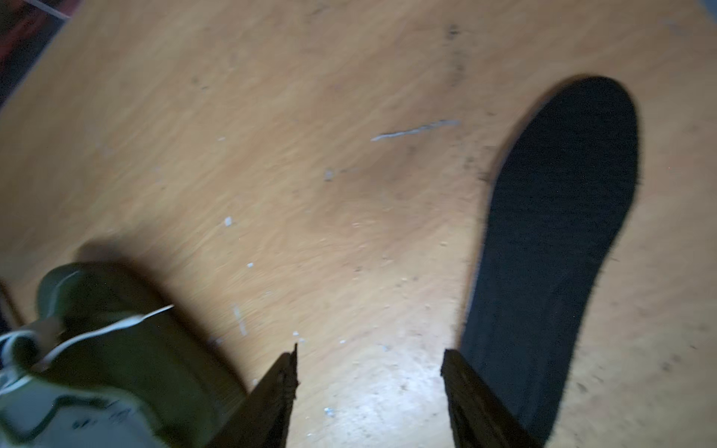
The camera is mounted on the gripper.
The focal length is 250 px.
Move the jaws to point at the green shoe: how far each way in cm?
Left by 17.9 cm; down by 10.4 cm
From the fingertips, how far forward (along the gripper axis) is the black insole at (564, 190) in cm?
9.4 cm
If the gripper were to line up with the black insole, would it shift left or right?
Right
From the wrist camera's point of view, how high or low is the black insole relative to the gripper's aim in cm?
Up by 3.2 cm
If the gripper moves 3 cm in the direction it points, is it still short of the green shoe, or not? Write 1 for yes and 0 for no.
1
